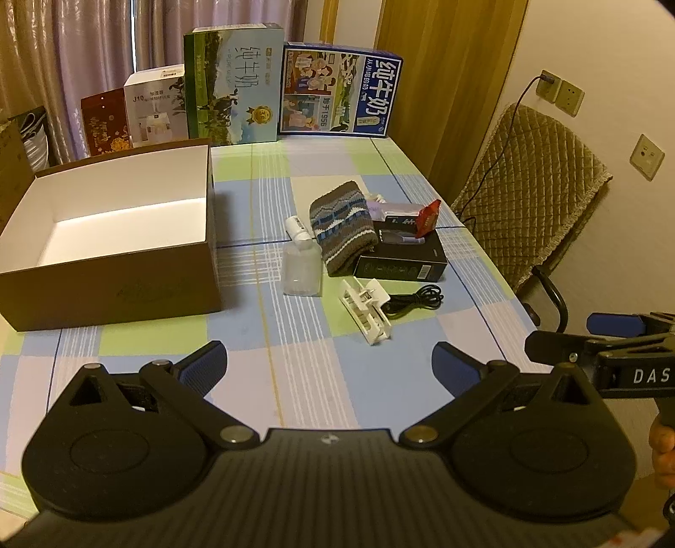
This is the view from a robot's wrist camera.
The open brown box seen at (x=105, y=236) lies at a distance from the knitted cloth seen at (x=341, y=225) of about 39.0 centimeters.
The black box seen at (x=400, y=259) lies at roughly 41.5 centimeters from the camera.
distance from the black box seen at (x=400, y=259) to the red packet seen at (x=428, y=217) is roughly 7.7 centimeters
